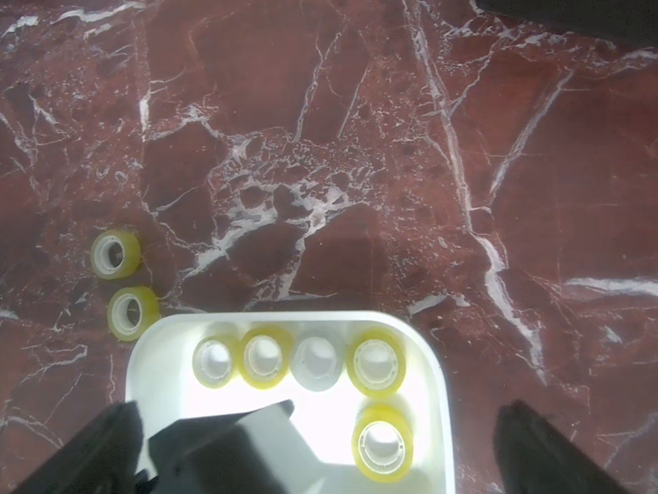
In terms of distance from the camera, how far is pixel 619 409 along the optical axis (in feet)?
0.978

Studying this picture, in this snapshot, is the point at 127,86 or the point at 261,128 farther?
the point at 127,86

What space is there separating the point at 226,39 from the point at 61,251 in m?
0.279

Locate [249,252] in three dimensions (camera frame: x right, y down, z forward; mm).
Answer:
(-77, 3, 359)

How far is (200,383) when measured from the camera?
34.5 centimetres

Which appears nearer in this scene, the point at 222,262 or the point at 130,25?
the point at 222,262

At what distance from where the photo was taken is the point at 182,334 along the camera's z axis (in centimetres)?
33.9

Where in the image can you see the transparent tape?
(378, 361)

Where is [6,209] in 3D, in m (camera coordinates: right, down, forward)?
(-0.375, -0.041, 0.421)

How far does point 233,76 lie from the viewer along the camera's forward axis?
36.5 cm

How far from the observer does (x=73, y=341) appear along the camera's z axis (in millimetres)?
399

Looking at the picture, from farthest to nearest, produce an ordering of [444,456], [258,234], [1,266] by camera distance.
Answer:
1. [1,266]
2. [258,234]
3. [444,456]

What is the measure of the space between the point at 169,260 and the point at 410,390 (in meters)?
0.252

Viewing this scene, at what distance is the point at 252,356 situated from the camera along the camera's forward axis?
0.345 meters

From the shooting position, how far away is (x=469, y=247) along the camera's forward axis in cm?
31.9

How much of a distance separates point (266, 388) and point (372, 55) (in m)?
0.292

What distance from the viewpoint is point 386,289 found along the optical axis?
333 millimetres

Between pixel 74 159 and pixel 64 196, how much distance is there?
0.131 ft
